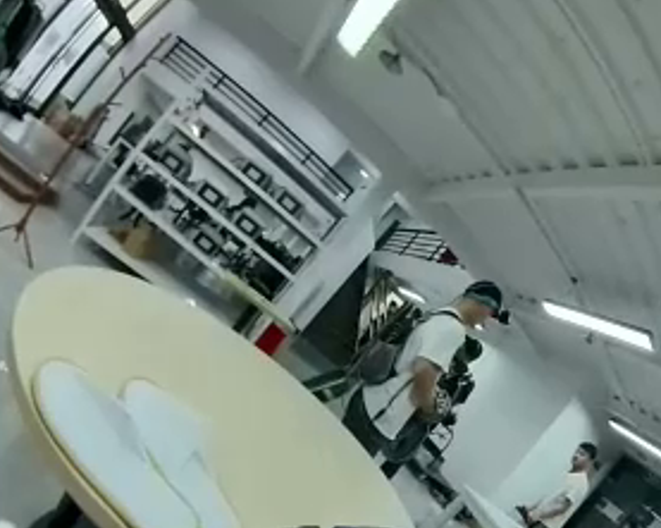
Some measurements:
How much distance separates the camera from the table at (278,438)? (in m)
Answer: Approximately 0.689 m
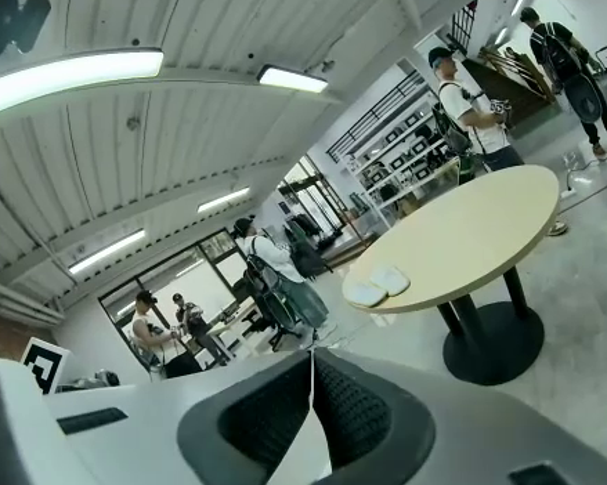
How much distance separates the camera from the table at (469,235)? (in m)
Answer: Approximately 0.559 m
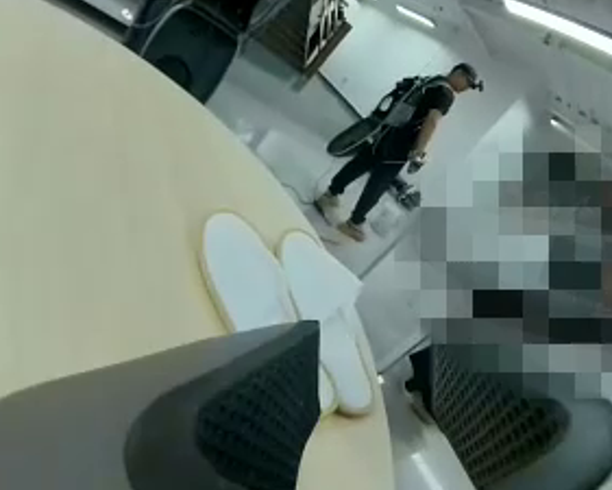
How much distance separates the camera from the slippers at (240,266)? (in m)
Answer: Approximately 0.416 m
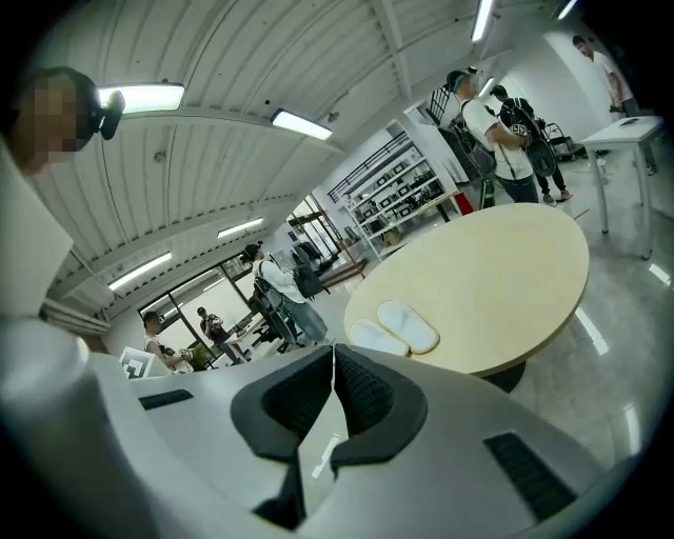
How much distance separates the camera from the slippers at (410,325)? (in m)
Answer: Approximately 0.377 m
